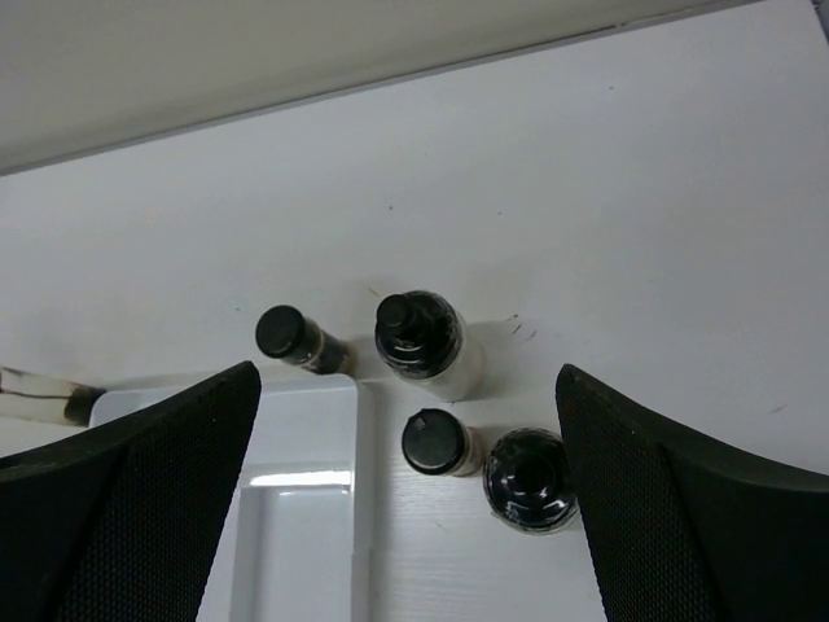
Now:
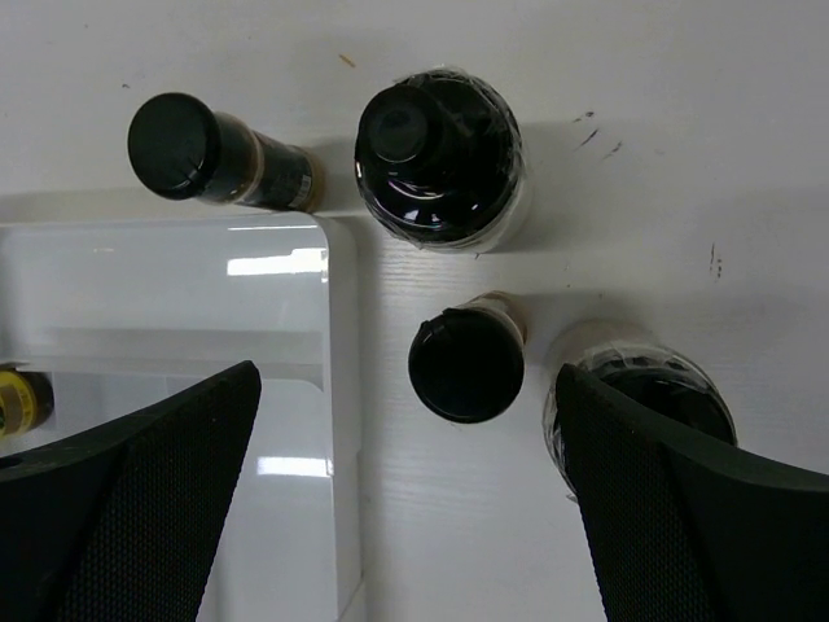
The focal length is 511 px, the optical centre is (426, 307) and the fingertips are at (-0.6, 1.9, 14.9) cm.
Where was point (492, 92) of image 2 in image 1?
[443, 300]
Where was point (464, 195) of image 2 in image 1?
[429, 346]
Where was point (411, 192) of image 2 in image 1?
[402, 346]
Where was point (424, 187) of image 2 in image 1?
[406, 341]
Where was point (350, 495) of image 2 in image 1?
[363, 585]
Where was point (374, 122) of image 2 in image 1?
[382, 309]
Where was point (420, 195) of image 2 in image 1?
[406, 347]
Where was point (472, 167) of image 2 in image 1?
[431, 332]
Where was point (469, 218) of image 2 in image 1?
[432, 358]
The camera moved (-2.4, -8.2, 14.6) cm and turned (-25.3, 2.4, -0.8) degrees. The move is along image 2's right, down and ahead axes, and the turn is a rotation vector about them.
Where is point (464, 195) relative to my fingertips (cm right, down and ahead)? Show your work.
Match in image 1: (429, 346)
Lens distortion: small
Without the rotation = (429, 346) rotated by (25.3, -2.4, 0.8) degrees = (408, 111)
Parallax in y = 111 - 195 = -84 px
Pixels from centre = 111 - 307 = -196 px
Depth = (focal length * move down - pixels from centre * move ahead) / parallax = (511 * (-8.2) - (-196) * 14.6) / (-84) = (-4190.2 - (-2861.6)) / (-84) = -1328.6 / (-84) = 15.8 cm
Right of the camera = (x - centre x) * depth / focal length = (464 - 426) * 15.8 / 511 = 1.2 cm
Down from the camera = (y - centre y) * depth / focal length = (195 - 307) * 15.8 / 511 = -3.5 cm
Offset = (right, down, depth) - fingertips = (1.2, -3.5, 15.8) - (-0.6, 1.9, 14.9) = (1.8, -5.4, 0.9) cm
Between the fingers? no
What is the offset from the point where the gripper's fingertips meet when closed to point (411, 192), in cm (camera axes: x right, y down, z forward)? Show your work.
Match in image 1: (402, 346)
Lens distortion: small
Without the rotation = (402, 346) rotated by (25.3, -2.4, 0.8) degrees = (379, 111)
Parallax in y = 111 - 192 = -81 px
Pixels from centre = 111 - 307 = -196 px
Depth = (focal length * move down - pixels from centre * move ahead) / parallax = (511 * (-8.2) - (-196) * 14.6) / (-81) = (-4190.2 - (-2861.6)) / (-81) = -1328.6 / (-81) = 16.4 cm
Right of the camera = (x - centre x) * depth / focal length = (411 - 426) * 16.4 / 511 = -0.5 cm
Down from the camera = (y - centre y) * depth / focal length = (192 - 307) * 16.4 / 511 = -3.7 cm
Offset = (right, down, depth) - fingertips = (-0.5, -3.7, 16.4) - (-0.6, 1.9, 14.9) = (0.1, -5.6, 1.5) cm
Between the fingers? no
